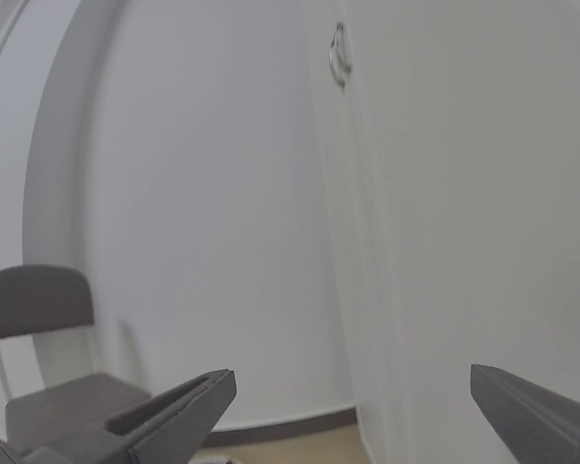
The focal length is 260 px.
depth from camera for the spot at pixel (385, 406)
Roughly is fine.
Around 37cm.

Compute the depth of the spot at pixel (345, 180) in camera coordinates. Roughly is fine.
It's about 47cm away.

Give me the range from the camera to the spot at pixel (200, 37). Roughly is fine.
105cm, roughly.

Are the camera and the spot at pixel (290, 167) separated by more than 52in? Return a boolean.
False

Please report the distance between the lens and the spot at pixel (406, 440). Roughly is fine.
It's roughly 28cm from the lens.

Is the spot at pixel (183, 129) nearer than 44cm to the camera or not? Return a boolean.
False

